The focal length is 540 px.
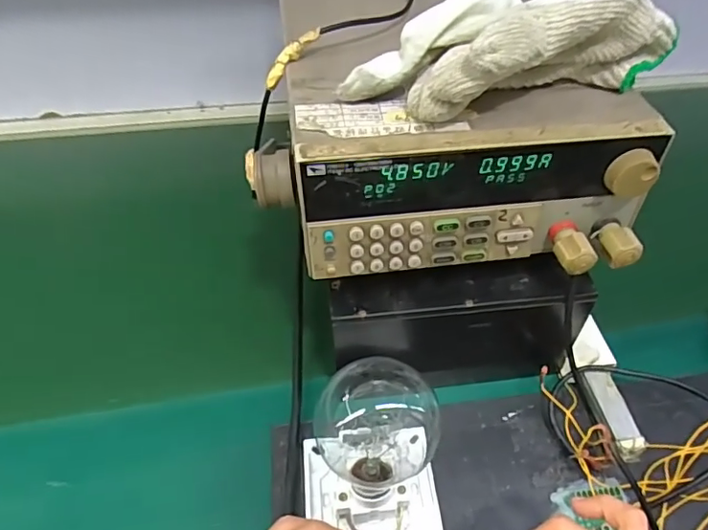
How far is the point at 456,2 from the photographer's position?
30.3 cm

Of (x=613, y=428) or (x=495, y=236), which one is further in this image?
(x=613, y=428)

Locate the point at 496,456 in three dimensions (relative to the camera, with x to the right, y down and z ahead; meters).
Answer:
(0.103, 0.139, 0.382)

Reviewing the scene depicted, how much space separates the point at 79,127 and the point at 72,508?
0.479 meters

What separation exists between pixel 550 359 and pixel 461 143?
0.682 feet

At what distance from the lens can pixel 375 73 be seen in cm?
30.3

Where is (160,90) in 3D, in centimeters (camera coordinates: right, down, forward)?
(-57.4, -52.3, 168.1)

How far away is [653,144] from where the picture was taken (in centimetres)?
30.2

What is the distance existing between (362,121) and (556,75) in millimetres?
125

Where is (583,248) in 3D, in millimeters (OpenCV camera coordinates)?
(138, -10, 314)

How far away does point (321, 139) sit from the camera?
0.290 metres

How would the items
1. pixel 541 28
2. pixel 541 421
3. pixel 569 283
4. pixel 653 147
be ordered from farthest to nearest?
pixel 541 421, pixel 569 283, pixel 653 147, pixel 541 28

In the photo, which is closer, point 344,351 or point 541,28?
point 541,28

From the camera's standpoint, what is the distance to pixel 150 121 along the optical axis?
70.5 centimetres

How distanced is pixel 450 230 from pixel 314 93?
11.4cm

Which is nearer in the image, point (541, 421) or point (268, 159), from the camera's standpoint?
point (268, 159)

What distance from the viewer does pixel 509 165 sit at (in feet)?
1.012

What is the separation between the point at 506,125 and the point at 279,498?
0.281 m

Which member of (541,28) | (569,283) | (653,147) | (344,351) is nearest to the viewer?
(541,28)

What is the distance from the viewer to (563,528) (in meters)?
0.253

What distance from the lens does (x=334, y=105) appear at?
31.4cm

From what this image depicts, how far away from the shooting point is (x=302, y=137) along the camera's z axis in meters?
0.291

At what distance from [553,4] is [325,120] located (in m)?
0.137
